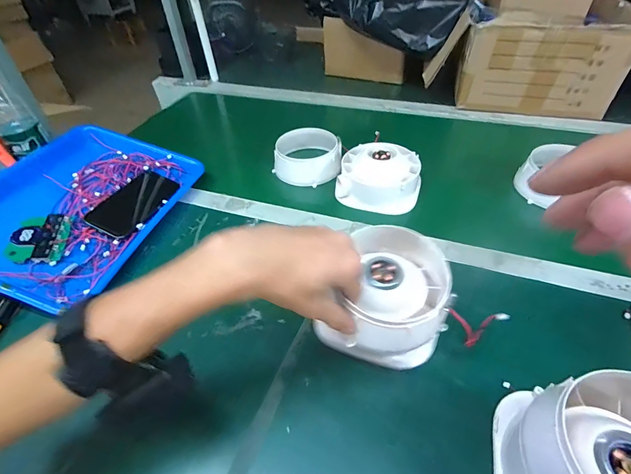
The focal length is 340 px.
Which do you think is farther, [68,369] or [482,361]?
[482,361]

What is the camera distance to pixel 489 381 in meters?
0.34

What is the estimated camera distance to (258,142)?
109.7 centimetres

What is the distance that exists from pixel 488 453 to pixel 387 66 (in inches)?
33.02

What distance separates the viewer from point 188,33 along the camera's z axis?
0.88 metres

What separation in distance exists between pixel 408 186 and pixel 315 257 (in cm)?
33.5

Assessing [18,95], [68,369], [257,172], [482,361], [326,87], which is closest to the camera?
[68,369]

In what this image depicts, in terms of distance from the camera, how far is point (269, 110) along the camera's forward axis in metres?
1.07

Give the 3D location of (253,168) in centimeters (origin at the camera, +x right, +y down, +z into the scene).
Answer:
(-20.5, -22.4, 111.6)

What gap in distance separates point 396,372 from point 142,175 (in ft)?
1.69

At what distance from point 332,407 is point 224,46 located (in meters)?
1.04

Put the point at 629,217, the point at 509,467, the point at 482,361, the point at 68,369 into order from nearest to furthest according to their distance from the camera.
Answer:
the point at 629,217 → the point at 68,369 → the point at 509,467 → the point at 482,361

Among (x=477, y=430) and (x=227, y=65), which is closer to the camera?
(x=477, y=430)

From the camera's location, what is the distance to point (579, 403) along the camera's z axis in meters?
0.29

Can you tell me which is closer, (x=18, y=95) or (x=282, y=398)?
(x=282, y=398)

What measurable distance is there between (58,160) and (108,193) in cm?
12.4

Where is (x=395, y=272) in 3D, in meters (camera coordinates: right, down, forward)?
(0.087, 0.038, 0.367)

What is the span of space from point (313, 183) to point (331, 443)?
0.40m

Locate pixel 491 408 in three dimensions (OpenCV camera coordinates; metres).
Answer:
(0.170, 0.165, 0.328)

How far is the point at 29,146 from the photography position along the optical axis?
1.807 feet

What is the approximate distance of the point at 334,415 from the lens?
13.09 inches

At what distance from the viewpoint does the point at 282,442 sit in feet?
1.04

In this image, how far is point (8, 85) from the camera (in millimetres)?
554
